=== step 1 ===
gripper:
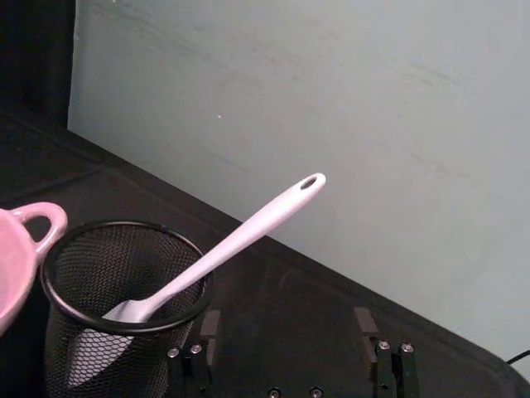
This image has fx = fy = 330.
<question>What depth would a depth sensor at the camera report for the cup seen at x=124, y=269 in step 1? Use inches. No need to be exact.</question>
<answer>9 inches.</answer>
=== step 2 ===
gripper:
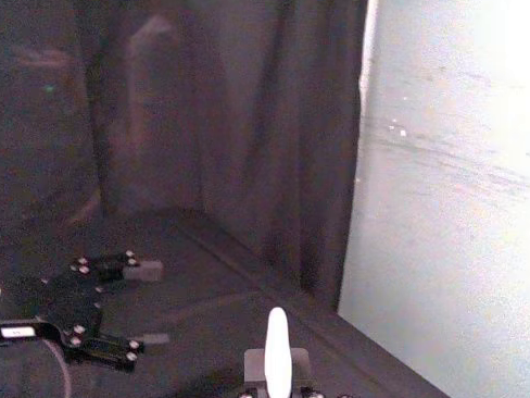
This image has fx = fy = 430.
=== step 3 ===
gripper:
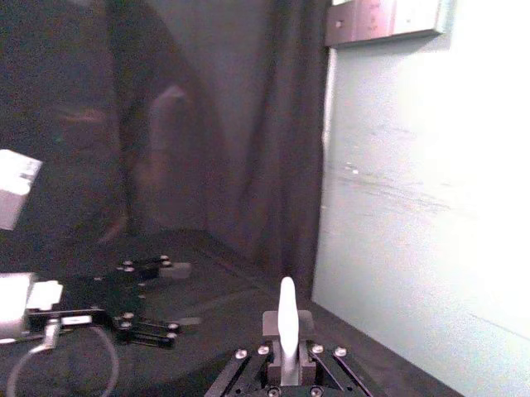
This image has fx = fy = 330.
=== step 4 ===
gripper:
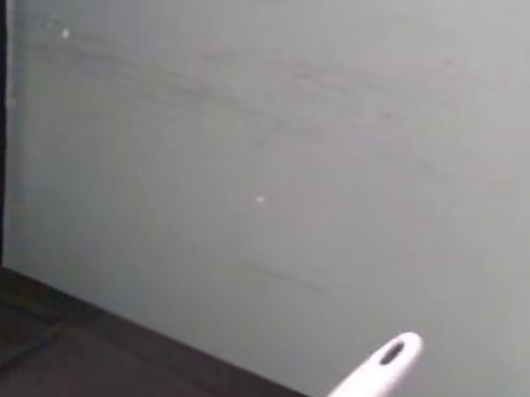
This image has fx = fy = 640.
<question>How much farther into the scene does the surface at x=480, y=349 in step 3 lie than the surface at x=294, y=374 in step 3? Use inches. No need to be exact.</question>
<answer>20 inches.</answer>
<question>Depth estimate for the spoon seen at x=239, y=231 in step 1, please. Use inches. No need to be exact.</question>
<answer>8 inches.</answer>
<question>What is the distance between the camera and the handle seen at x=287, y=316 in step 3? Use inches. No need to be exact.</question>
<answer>6 inches.</answer>
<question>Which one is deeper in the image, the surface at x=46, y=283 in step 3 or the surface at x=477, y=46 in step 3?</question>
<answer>The surface at x=477, y=46 in step 3.</answer>
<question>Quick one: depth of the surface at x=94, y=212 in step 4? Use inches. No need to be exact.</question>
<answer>36 inches.</answer>
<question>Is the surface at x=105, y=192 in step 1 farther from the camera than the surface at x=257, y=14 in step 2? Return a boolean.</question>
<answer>False</answer>
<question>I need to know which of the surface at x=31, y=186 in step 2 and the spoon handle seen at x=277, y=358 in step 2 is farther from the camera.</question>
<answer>The surface at x=31, y=186 in step 2.</answer>
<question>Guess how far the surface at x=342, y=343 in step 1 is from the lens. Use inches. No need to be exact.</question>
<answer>13 inches.</answer>
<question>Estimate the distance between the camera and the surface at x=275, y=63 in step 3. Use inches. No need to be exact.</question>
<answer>31 inches.</answer>
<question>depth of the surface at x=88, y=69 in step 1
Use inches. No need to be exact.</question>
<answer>32 inches.</answer>
